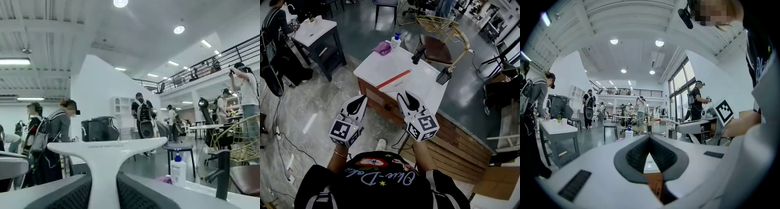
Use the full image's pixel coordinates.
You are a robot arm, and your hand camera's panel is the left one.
**Question:** Which lies at the greater depth: the spot at <157, 42> or the spot at <13, 80>? Tell me briefly.
**Answer:** It's the spot at <157, 42>.

**Question:** How much further away from here is the spot at <90, 61> than the spot at <81, 107>? Tell me briefly.
**Answer:** That's about 0.61 m.

**Question:** Along the viewing direction, how far away is the spot at <127, 43>? Tell me briefly.
**Answer:** The depth is 6.43 m.

**Question:** When you look at this picture and think about how far things are from the camera, which would you say is nearer, the spot at <80, 22> or the spot at <104, 6>? Tell me briefly.
**Answer:** It's the spot at <104, 6>.

**Question:** Find the distance between the spot at <81, 107> and the spot at <13, 80>. Tell me briefly.
**Answer:** ~2.75 m

